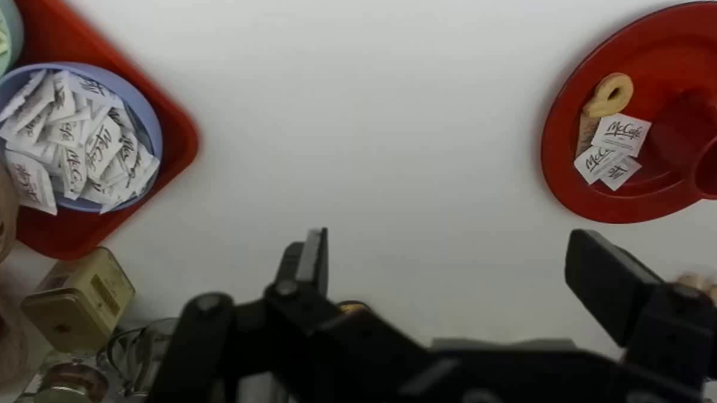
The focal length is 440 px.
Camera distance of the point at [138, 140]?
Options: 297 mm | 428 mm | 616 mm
428 mm

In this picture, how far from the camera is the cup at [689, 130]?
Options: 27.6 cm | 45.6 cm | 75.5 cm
45.6 cm

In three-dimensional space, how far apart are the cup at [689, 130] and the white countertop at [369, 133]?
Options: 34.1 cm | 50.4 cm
34.1 cm

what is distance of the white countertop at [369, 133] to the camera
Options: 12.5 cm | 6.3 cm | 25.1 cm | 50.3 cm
50.3 cm

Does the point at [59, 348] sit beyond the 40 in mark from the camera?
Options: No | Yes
No

